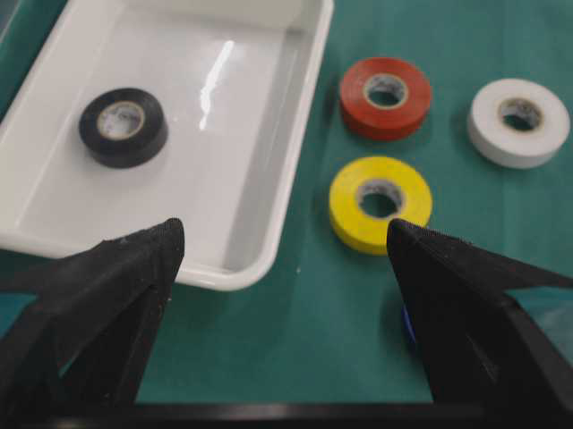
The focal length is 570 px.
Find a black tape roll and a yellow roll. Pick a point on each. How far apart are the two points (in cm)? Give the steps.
Black tape roll: at (122, 124), depth ≈ 46.3 cm
Yellow roll: at (377, 174), depth ≈ 42.7 cm
Gap in the image plane ≈ 20.6 cm
Depth gap = 46.3 - 42.7 = 3.6 cm
Straight-line distance = √(gap in the image plane² + depth gap²) = √(20.6² + 3.6²) = 20.9 cm
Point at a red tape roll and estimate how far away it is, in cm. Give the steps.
Pixel: (374, 120)
Opposite edges: (340, 99), (431, 99)
Apparent size = 431 - 340 = 91 px
Real size ≈ 7.3 cm
Depth = focal length × real size / apparent size = 570 × 7.3 / 91 = 45.7 cm
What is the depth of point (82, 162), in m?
0.454
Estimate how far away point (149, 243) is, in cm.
13.7
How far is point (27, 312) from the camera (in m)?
0.095
